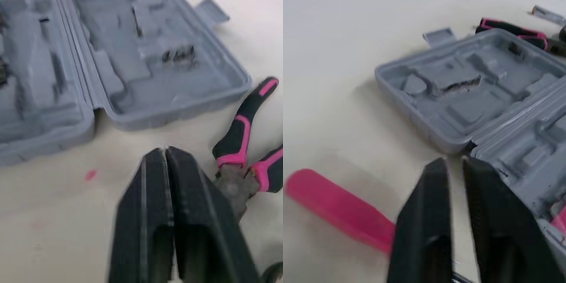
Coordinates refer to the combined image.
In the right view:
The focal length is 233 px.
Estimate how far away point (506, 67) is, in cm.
27.1
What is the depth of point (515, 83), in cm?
24.7
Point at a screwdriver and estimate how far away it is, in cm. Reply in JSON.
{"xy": [332, 206], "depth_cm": 13.3}
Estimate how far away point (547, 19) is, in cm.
39.6
